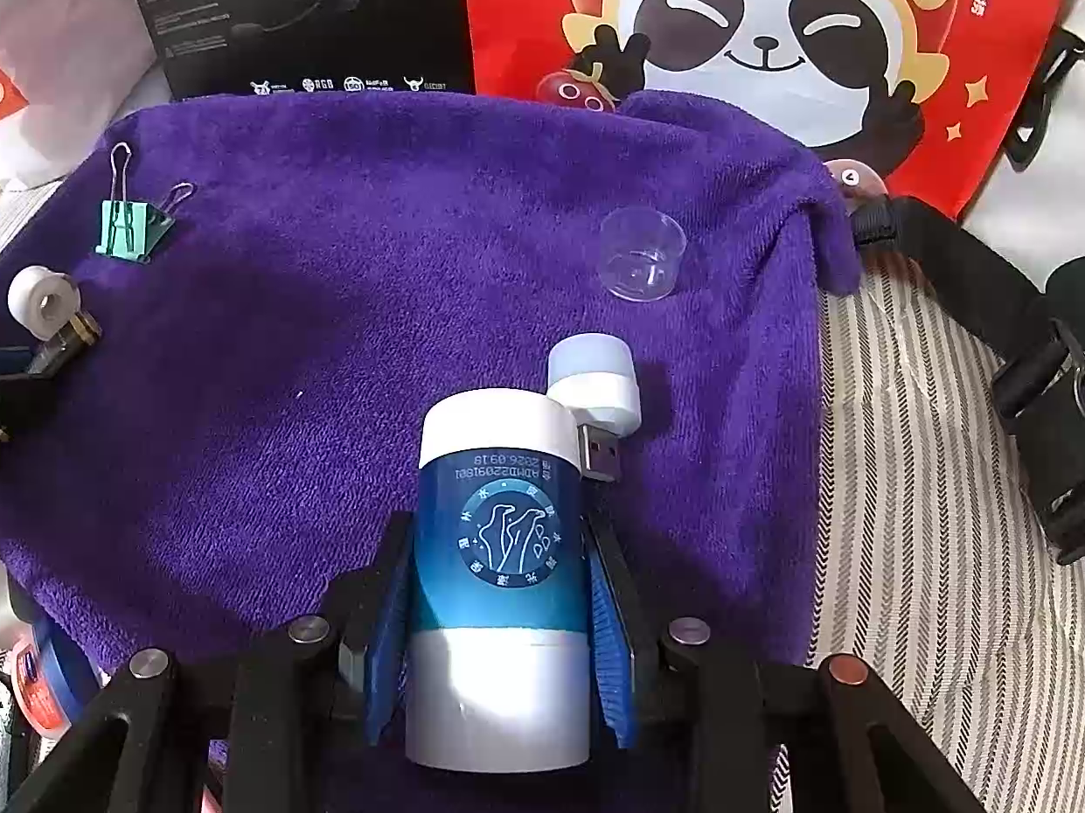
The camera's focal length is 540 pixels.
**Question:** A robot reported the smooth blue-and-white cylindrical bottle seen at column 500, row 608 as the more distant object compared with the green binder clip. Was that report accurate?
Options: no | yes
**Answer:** no

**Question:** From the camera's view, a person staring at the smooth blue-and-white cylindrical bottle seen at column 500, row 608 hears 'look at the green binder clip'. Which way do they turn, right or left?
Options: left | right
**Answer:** left

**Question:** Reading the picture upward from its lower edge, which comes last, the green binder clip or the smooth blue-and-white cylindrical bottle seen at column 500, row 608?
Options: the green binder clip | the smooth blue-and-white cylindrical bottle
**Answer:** the green binder clip

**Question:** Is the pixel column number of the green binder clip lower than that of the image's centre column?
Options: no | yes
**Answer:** yes

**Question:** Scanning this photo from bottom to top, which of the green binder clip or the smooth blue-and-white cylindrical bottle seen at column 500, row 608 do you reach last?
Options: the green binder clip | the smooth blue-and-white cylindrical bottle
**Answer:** the green binder clip

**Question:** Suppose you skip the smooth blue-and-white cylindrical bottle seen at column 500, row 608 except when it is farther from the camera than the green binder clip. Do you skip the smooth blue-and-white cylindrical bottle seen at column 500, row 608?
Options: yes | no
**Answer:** yes

